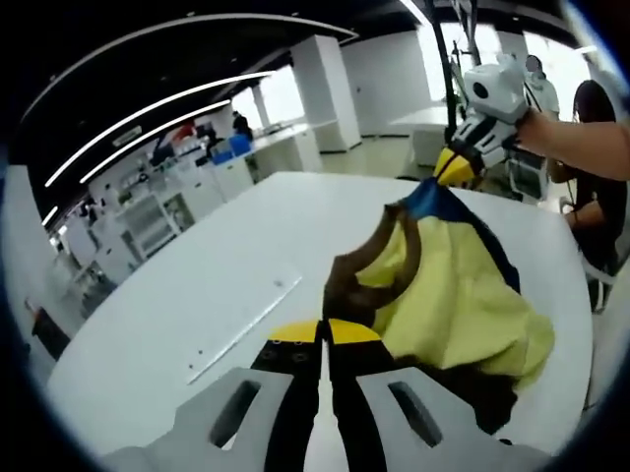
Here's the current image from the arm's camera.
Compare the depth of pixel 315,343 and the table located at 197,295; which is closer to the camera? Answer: pixel 315,343
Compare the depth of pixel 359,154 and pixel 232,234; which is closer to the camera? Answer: pixel 232,234
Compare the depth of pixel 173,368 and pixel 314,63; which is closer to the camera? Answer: pixel 173,368
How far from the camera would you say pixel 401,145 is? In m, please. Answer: 3.70 m
